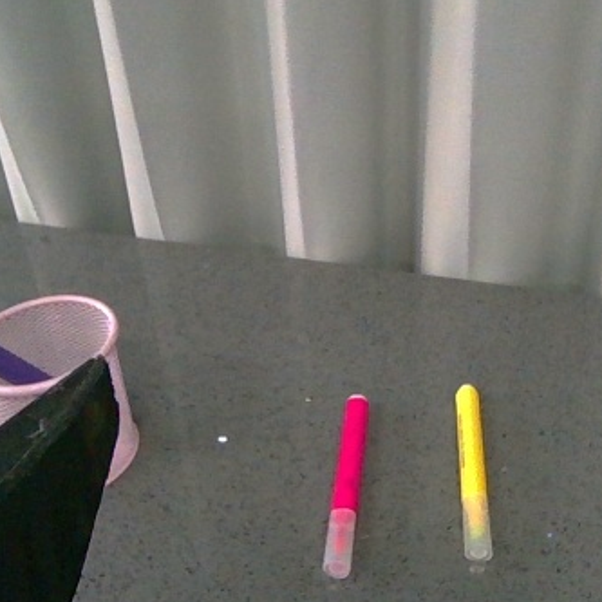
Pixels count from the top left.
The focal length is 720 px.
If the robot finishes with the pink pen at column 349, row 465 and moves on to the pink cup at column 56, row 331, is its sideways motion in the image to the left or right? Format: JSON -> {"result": "left"}
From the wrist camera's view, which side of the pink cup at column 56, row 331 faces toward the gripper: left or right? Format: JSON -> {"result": "right"}
